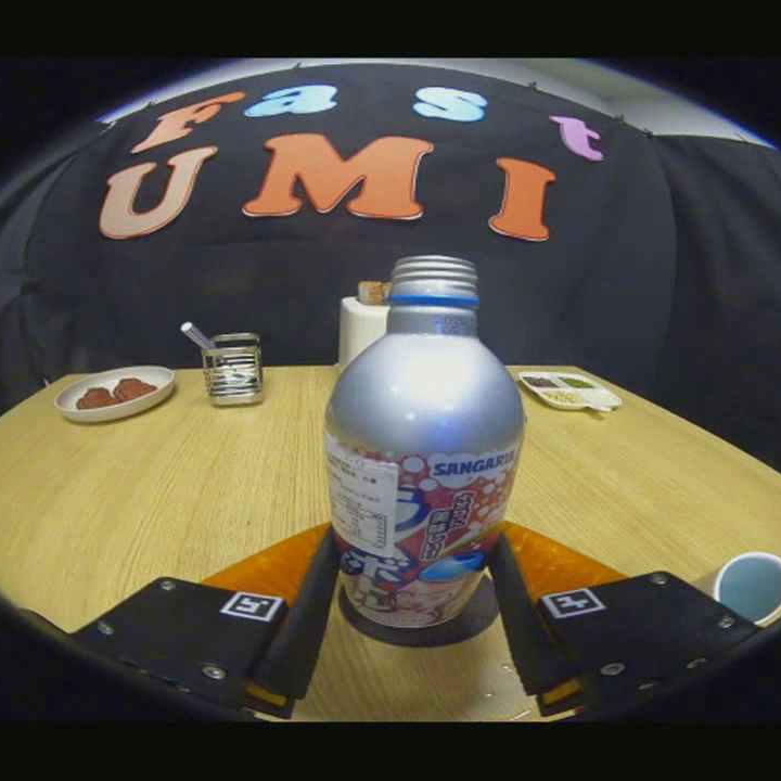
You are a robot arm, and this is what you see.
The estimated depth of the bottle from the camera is 0.09 metres.
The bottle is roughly 0.06 metres across.
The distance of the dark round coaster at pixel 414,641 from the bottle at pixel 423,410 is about 0.14 metres.
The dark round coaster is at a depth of 0.14 metres.
